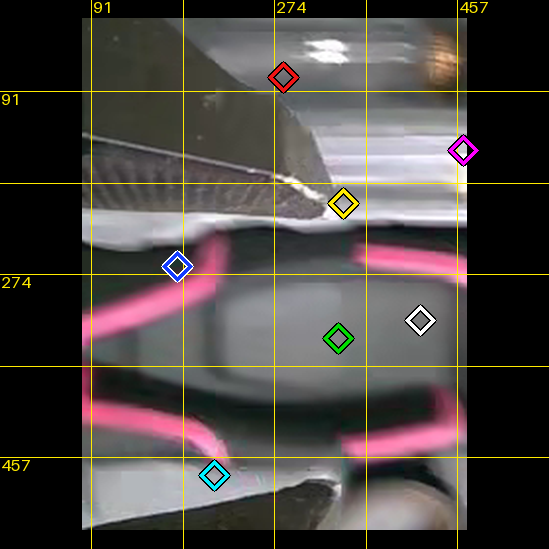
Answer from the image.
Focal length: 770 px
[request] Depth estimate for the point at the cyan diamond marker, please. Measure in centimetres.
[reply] Estimated at 17.6 centimeters.
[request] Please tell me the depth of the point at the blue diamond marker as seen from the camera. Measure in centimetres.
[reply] Around 15.9 centimeters.
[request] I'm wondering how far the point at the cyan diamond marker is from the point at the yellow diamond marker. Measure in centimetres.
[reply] Approximately 6.9 centimeters.
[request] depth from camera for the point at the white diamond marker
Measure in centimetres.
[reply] I'd say 17.9 centimeters.
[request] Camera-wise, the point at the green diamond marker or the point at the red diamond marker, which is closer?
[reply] The point at the red diamond marker.
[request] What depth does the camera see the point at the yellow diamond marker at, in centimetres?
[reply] 15.6 centimeters.
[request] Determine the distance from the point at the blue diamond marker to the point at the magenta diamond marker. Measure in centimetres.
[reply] approx 6.3 centimeters
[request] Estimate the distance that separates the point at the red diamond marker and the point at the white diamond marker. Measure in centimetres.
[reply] approx 6.5 centimeters
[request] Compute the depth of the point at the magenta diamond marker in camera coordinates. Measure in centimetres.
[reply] It's about 15.4 centimeters away.
